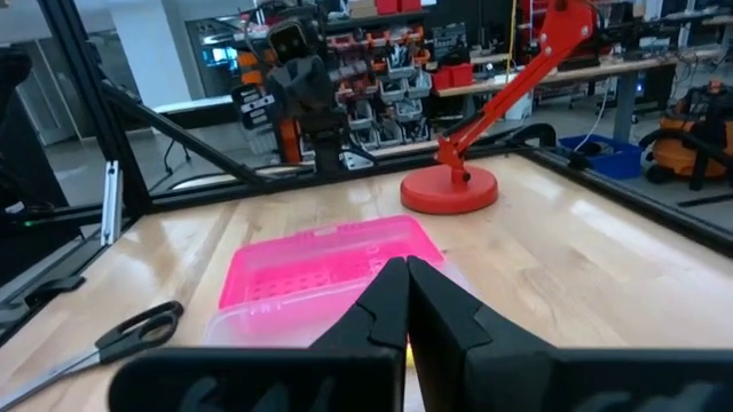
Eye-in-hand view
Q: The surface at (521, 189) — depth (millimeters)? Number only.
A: 537
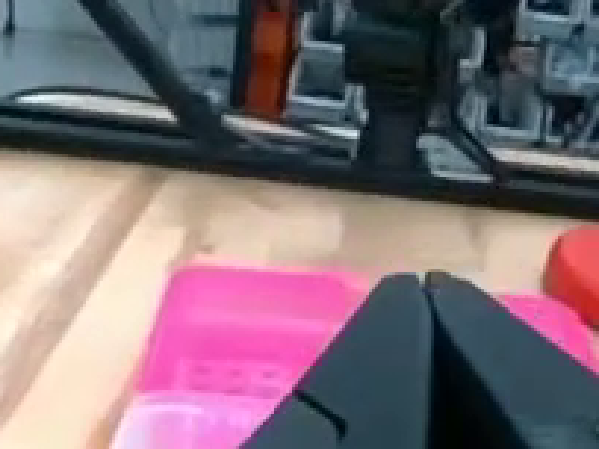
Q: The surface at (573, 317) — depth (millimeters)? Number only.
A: 512
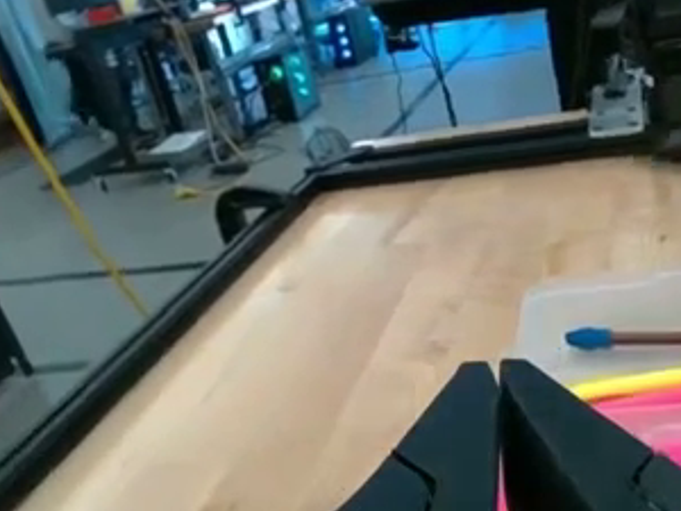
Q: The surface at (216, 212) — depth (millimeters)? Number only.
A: 752
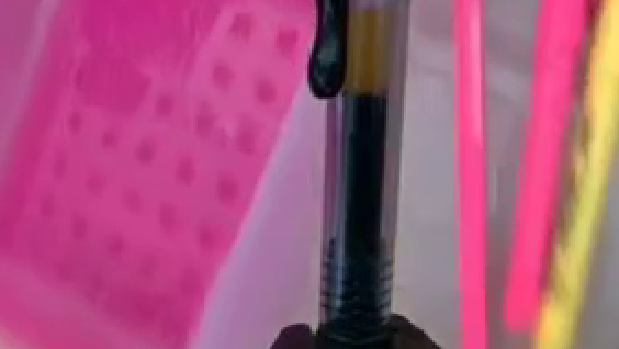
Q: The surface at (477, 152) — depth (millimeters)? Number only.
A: 201
